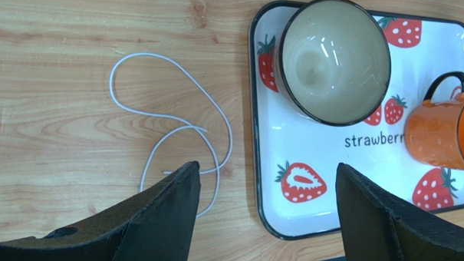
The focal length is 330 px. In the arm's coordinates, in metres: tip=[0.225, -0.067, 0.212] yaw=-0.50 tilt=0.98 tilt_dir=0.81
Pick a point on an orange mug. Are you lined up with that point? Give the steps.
Orange mug: pixel (455, 128)
Spot straight below the gripper: (194, 155)
Error right in the image: about 0.271 m
Error up in the image: about 0.033 m
Image right, in the arm's axes = (cos(yaw), sin(yaw)) = (cos(-0.50), sin(-0.50)) = (0.878, -0.479)
Image up, in the arm's axes = (-sin(yaw), cos(yaw)) = (0.479, 0.878)
Move = error right * image right + error up * image up = 0.271 * (0.878, -0.479) + 0.033 * (0.479, 0.878) = (0.254, -0.101) m
New position = tip + move = (0.225, -0.067) + (0.254, -0.101) = (0.479, -0.168) m
Distance to move = sqrt(0.254^2 + (-0.101)^2) = 0.273 m
Lined up (within 0.02 m)? 0.273 >= 0.02, so no
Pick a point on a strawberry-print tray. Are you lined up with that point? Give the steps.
Strawberry-print tray: pixel (301, 147)
Spot straight below the gripper: (194, 155)
Error right in the image: about 0.124 m
Error up in the image: about 0.009 m
Image right, in the arm's axes = (cos(yaw), sin(yaw)) = (cos(-0.50), sin(-0.50)) = (0.878, -0.479)
Image up, in the arm's axes = (-sin(yaw), cos(yaw)) = (0.479, 0.878)
Move = error right * image right + error up * image up = 0.124 * (0.878, -0.479) + 0.009 * (0.479, 0.878) = (0.113, -0.051) m
New position = tip + move = (0.225, -0.067) + (0.113, -0.051) = (0.338, -0.118) m
Distance to move = sqrt(0.113^2 + (-0.051)^2) = 0.124 m
Lined up (within 0.02 m)? 0.124 >= 0.02, so no
